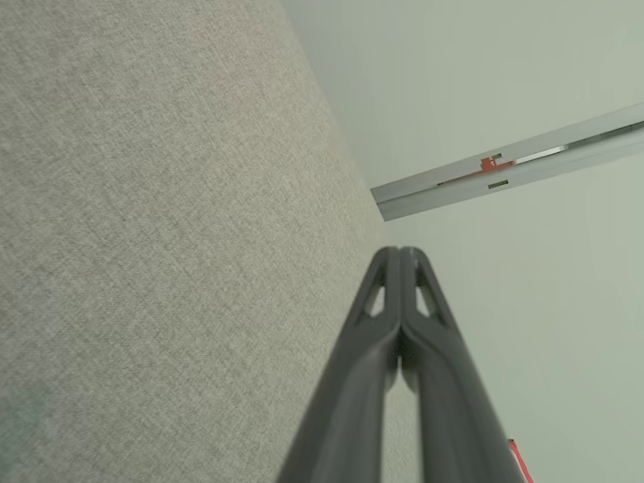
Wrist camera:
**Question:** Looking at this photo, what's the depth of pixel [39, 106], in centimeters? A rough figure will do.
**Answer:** Depth: 17 cm.

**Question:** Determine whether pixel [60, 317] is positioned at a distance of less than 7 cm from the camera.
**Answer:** no

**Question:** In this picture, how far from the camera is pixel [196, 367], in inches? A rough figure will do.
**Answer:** It's roughly 8 in from the lens.

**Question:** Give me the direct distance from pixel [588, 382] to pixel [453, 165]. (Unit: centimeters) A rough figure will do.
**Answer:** ~60 cm

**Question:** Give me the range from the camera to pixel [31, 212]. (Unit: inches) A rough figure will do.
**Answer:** It's 6 in away.

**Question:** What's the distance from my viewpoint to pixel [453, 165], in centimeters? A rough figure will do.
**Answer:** That's 73 cm.

